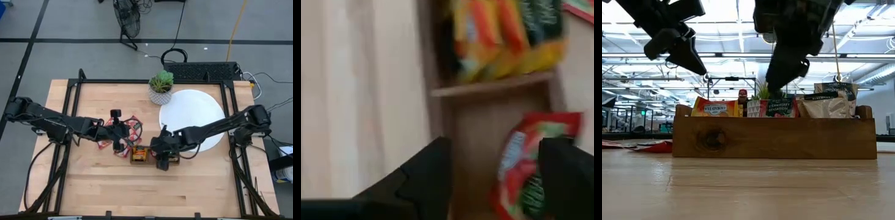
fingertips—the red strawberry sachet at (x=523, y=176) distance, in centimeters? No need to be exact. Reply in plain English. The gap from the gripper tips to the red strawberry sachet at (x=523, y=176) is around 4 cm.
